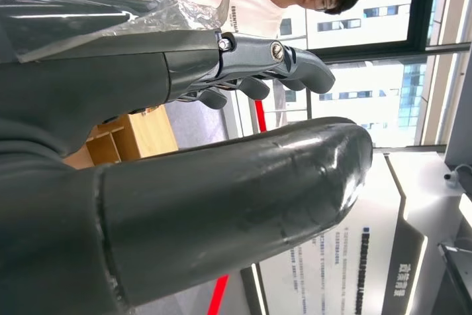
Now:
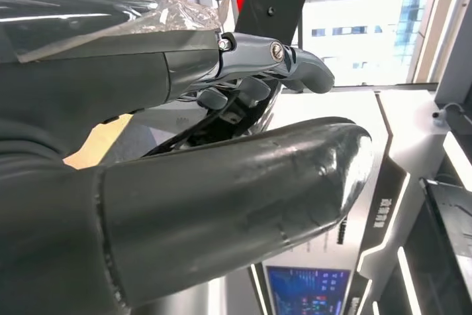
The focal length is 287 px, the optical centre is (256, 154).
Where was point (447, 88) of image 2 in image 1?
[456, 150]
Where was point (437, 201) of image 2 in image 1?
[460, 270]
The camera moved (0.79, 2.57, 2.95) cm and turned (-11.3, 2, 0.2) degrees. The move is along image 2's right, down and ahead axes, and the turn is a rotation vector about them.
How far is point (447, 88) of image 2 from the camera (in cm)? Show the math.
In image 1: (456, 150)
Lens distortion: small
Without the rotation = (456, 150) rotated by (11.3, -2, -0.2) degrees = (446, 93)
Shift in y = 93 - 88 = 5 px, too small to triangulate
Depth by eye ≈ 186.6 cm
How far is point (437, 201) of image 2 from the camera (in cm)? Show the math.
In image 1: (460, 270)
Lens distortion: small
Without the rotation = (460, 270) rotated by (11.3, -2, -0.2) degrees = (435, 206)
Shift in y = 206 - 201 = 5 px, too small to triangulate
Depth by eye ≈ 109.0 cm
